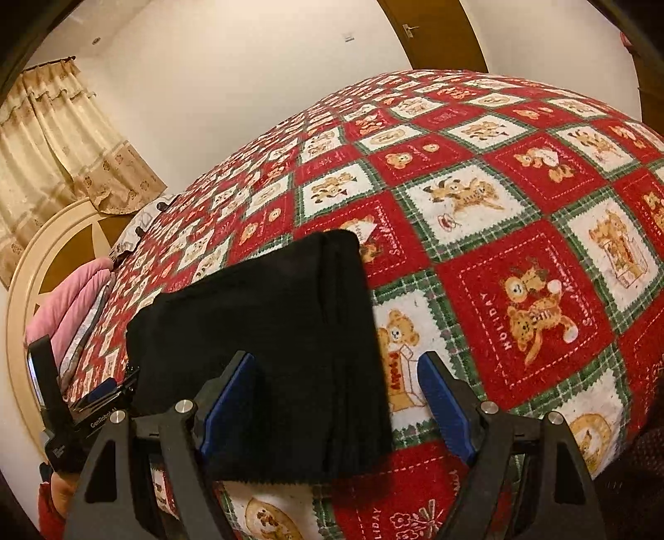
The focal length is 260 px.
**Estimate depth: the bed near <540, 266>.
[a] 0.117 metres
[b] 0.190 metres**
a

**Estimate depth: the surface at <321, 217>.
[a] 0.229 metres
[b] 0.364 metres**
a

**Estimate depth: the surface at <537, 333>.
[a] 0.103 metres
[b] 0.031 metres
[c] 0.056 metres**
a

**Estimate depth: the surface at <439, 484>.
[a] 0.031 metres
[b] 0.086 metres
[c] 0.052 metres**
b

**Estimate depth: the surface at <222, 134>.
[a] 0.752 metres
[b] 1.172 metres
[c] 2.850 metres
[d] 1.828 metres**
d

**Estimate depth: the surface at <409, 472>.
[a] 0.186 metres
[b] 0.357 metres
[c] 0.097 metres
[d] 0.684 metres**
c

